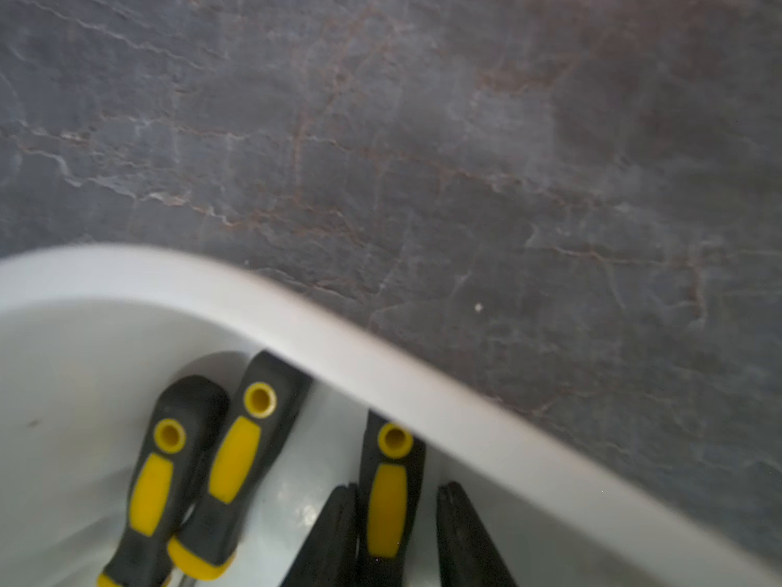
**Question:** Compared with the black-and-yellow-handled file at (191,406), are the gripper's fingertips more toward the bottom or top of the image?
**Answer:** Bottom

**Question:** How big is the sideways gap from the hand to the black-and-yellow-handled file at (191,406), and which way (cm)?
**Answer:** Left by 5.3 cm

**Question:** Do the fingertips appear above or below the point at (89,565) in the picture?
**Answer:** Above

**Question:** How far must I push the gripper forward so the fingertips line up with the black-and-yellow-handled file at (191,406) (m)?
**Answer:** 0.005 m

